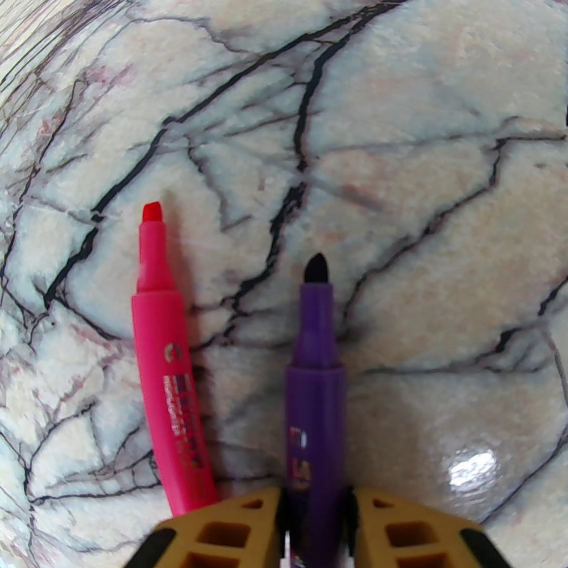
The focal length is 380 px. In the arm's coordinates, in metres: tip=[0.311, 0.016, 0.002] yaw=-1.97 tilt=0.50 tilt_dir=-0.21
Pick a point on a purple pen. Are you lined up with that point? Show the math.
Purple pen: pixel (317, 383)
Going straight down, the gripper lands at: (327, 472)
Gap right in the picture ≈ -0.002 m
Gap up in the picture ≈ 0.027 m
Picture right, in the arm's axes = (cos(yaw), sin(yaw)) = (cos(-1.97), sin(-1.97)) = (-0.389, -0.921)
Picture up, in the arm's axes = (-sin(yaw), cos(yaw)) = (0.921, -0.389)
Move = gap right · picture right + gap up · picture up = -0.002 · (-0.389, -0.921) + 0.027 · (0.921, -0.389) = (0.026, -0.009) m
Target = tip + move = (0.311, 0.016) + (0.026, -0.009) = (0.337, 0.007) m
Length of the move = √(0.026² + (-0.009)²) = 0.028 m
Lined up (within 0.02 m)? 0.028 ≥ 0.02, so no
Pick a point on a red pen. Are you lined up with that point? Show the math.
Red pen: pixel (156, 304)
Going straight down, the gripper lands at: (327, 472)
Gap right in the picture ≈ -0.042 m
Gap up in the picture ≈ 0.045 m
Picture right, in the arm's axes = (cos(yaw), sin(yaw)) = (cos(-1.97), sin(-1.97)) = (-0.389, -0.921)
Picture up, in the arm's axes = (-sin(yaw), cos(yaw)) = (0.921, -0.389)
Move = gap right · picture right + gap up · picture up = -0.042 · (-0.389, -0.921) + 0.045 · (0.921, -0.389) = (0.058, 0.021) m
Target = tip + move = (0.311, 0.016) + (0.058, 0.021) = (0.369, 0.037) m
Length of the move = √(0.058² + 0.021²) = 0.062 m
Lined up (within 0.02 m)? 0.062 ≥ 0.02, so no
